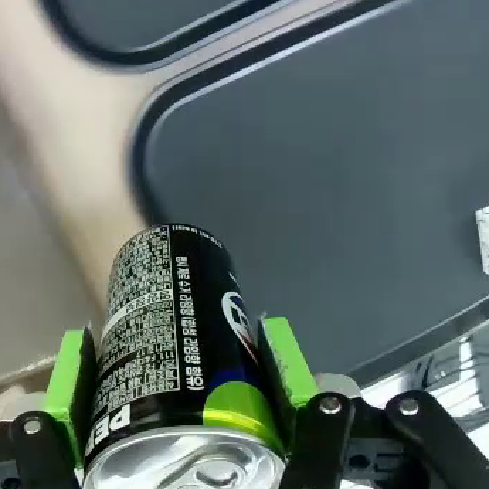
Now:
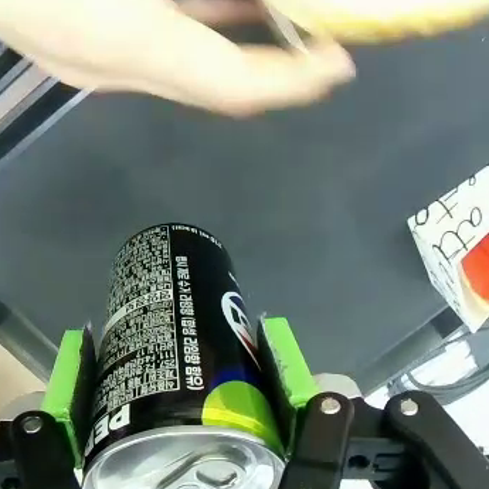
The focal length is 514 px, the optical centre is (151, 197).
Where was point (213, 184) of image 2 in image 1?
[353, 146]
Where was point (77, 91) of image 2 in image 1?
[277, 51]
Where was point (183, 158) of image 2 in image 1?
[338, 120]
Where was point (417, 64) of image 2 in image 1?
out of view
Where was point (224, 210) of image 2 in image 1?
[356, 168]
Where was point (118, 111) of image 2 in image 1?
[302, 73]
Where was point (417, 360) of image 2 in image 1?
[464, 337]
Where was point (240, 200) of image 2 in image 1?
[368, 163]
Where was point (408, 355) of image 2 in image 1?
[458, 331]
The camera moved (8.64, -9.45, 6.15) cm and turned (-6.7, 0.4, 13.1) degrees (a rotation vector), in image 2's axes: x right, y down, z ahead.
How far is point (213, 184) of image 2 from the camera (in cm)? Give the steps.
In image 1: (353, 146)
Lens distortion: too large to triangulate
Estimated depth ≈ 25.7 cm
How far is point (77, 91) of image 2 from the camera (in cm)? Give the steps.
In image 1: (277, 51)
Lens distortion: too large to triangulate
Estimated depth ≈ 24.0 cm
